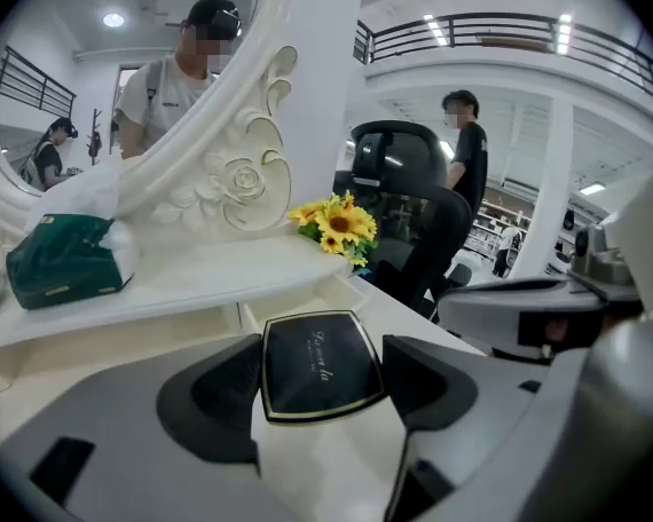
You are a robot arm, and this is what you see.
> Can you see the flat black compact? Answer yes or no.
yes
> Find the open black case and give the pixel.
I don't see any open black case in this image.
